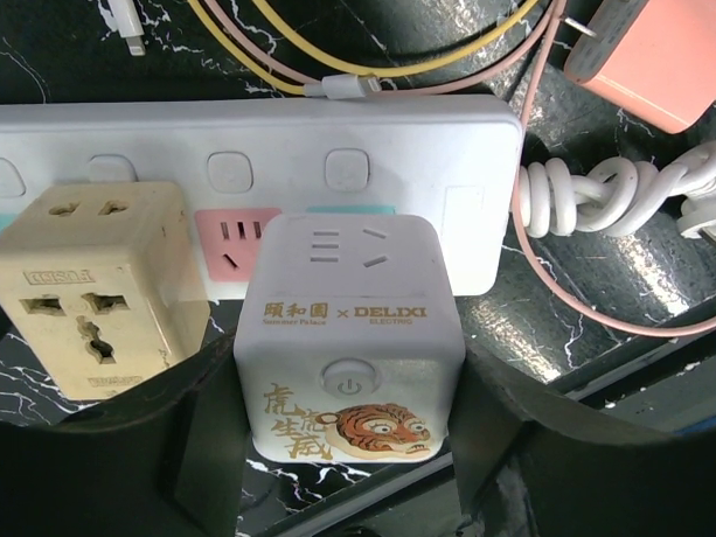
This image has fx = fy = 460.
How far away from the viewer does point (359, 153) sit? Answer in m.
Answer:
It's about 0.157 meters away.
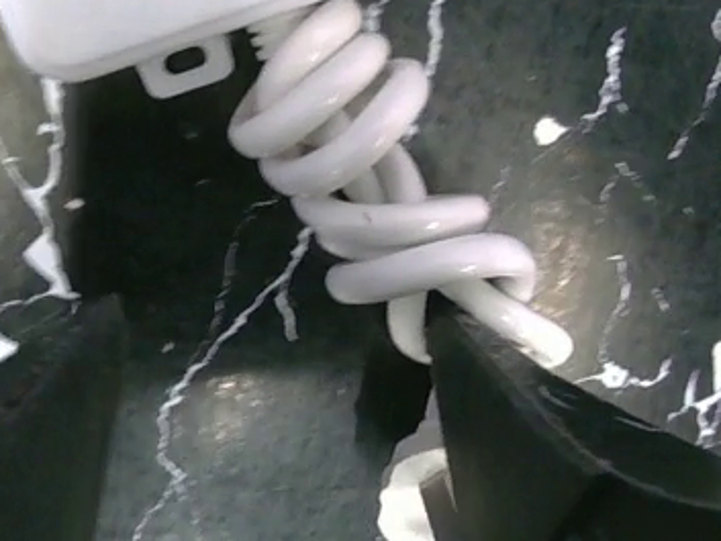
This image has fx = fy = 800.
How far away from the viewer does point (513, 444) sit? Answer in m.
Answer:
It's about 0.107 meters away.
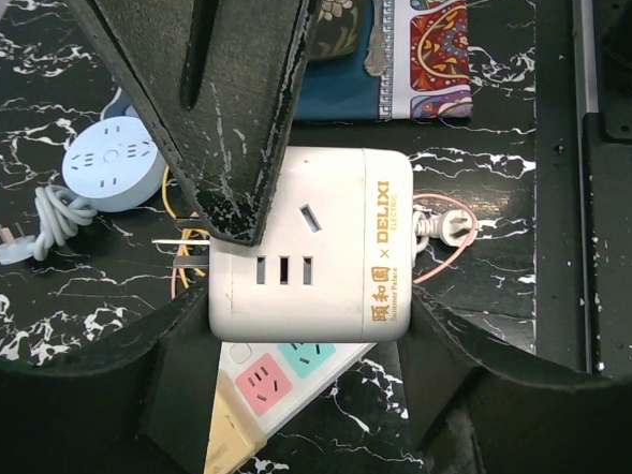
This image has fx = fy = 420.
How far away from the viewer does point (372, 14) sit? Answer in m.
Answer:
It's about 0.462 meters away.
